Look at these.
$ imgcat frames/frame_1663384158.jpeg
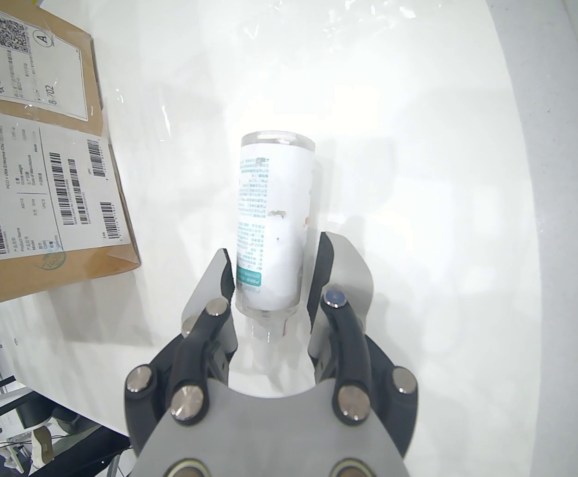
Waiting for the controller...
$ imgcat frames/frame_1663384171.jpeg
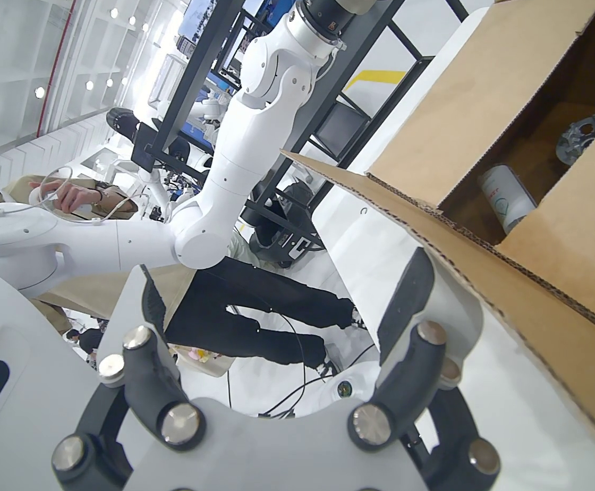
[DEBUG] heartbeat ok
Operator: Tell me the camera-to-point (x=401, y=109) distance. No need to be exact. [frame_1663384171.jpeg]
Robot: Close to 582 mm.
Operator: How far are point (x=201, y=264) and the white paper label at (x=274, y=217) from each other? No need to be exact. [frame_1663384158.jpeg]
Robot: They're about 107 mm apart.
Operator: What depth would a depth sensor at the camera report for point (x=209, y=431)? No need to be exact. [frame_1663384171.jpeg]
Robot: 64 mm, roughly.
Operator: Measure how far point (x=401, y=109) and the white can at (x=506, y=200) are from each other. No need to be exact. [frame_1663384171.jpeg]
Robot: Straight line: 405 mm.
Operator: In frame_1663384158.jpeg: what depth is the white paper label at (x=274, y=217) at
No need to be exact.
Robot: Around 99 mm.
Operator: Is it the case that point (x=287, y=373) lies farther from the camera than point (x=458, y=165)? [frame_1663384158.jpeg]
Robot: yes
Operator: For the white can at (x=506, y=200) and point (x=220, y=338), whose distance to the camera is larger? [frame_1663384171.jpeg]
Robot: Point (x=220, y=338) is more distant.
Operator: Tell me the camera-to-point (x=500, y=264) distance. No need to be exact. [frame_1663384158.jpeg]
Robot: Depth: 106 mm.
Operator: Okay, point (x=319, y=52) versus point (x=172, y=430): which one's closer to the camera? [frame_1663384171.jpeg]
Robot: That would be point (x=172, y=430).
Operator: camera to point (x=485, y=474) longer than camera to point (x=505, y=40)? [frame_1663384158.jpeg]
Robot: yes
